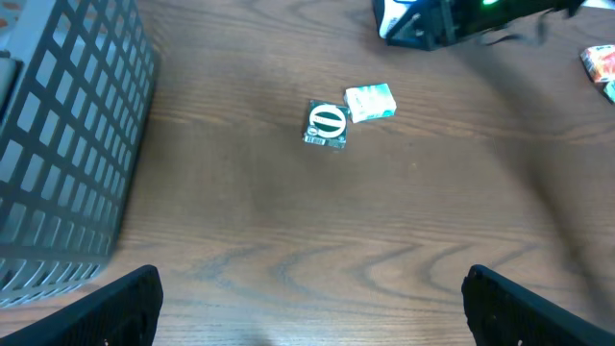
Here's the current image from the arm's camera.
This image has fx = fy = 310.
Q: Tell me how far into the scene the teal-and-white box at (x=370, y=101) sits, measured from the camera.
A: 49.3 cm
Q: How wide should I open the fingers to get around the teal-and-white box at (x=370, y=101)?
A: 7.4 cm
